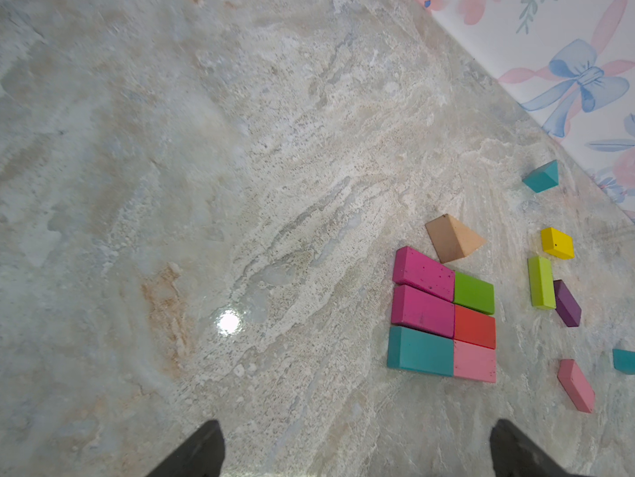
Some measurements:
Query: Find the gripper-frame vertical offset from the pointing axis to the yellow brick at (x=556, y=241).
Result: 2.9 inches down
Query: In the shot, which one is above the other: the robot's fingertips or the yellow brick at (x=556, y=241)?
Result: the yellow brick at (x=556, y=241)
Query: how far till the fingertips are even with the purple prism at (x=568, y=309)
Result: approx. 10.4 inches
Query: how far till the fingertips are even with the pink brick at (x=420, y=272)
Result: approx. 6.3 inches
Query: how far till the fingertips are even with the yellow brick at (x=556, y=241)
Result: approx. 12.5 inches
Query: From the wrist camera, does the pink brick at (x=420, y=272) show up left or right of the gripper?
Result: right
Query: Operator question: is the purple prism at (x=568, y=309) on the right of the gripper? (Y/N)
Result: Y
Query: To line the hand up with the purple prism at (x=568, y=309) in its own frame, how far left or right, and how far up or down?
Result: 10.9 inches to the right and 5.7 inches down
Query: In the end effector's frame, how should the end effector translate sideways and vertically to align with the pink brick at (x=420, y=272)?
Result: 2.1 inches to the right and 1.4 inches down
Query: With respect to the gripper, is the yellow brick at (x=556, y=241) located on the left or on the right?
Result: right
